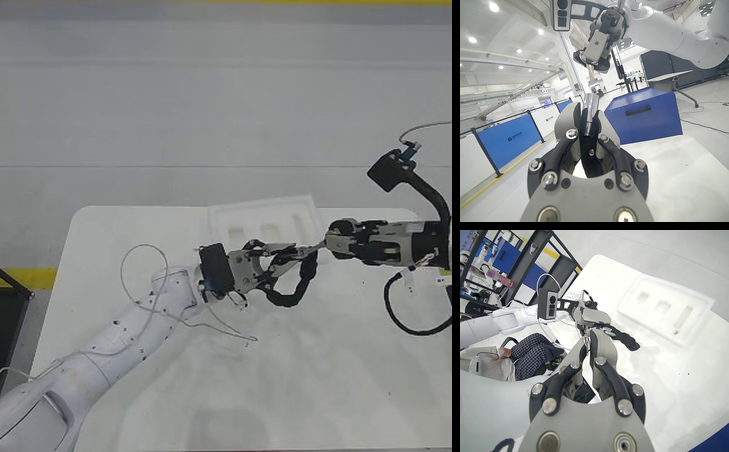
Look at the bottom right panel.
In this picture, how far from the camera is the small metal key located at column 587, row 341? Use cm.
12.1 cm
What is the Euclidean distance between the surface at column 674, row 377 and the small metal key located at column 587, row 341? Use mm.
438 mm
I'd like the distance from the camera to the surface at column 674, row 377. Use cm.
36.5 cm
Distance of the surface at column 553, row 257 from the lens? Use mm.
1747 mm
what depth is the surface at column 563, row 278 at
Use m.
1.052 m
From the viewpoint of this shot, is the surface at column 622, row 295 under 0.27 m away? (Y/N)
N
